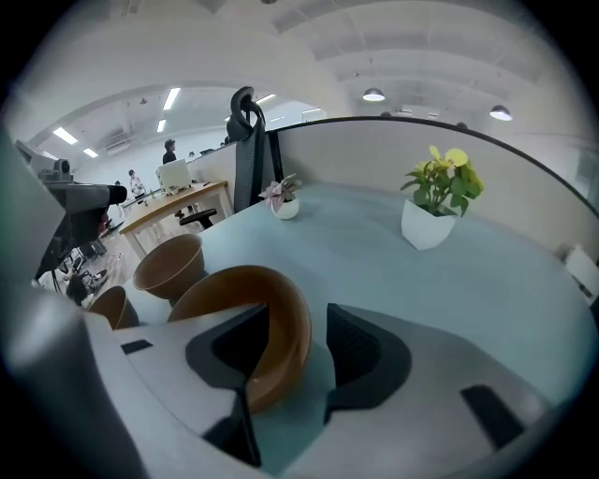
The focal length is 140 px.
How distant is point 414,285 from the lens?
145mm

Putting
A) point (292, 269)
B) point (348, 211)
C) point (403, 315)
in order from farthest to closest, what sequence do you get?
point (348, 211) → point (292, 269) → point (403, 315)

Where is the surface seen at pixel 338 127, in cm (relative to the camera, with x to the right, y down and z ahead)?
(13.4, -38.3, 41.8)

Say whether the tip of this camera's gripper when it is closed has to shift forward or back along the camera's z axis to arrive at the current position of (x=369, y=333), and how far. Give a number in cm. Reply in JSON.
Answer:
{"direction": "back", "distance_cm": 5.1}

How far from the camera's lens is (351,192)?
43.4 centimetres

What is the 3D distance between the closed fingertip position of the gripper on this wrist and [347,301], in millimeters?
74

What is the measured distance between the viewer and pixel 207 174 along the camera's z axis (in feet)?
3.713

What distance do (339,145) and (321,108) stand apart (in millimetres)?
5073

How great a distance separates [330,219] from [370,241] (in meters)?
0.101

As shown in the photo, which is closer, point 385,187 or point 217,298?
point 217,298

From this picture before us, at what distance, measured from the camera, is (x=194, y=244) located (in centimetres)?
19.0

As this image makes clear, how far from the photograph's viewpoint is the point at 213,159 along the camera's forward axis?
0.954m

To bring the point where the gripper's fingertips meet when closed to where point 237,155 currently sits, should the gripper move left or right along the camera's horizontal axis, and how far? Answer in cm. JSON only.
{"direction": "left", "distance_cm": 34.4}

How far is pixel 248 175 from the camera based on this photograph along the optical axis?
45.8cm

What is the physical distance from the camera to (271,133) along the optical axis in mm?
567

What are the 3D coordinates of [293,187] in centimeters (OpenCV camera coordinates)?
(-1.4, -9.6, 27.0)

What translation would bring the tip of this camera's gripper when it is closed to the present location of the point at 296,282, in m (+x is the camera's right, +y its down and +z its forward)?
(0.002, 0.006, 0.068)

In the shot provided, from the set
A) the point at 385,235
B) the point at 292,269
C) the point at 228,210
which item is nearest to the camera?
the point at 292,269

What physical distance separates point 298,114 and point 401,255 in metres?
5.416

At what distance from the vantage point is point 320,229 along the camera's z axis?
0.881 ft

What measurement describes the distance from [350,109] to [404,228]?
5.649 meters

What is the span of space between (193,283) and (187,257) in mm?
68

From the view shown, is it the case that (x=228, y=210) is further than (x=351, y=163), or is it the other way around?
(x=228, y=210)

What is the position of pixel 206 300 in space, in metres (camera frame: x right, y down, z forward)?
(-0.092, 0.064, 0.116)

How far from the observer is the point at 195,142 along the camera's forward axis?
11.265ft

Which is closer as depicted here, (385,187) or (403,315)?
(403,315)

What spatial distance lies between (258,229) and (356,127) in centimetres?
45.4
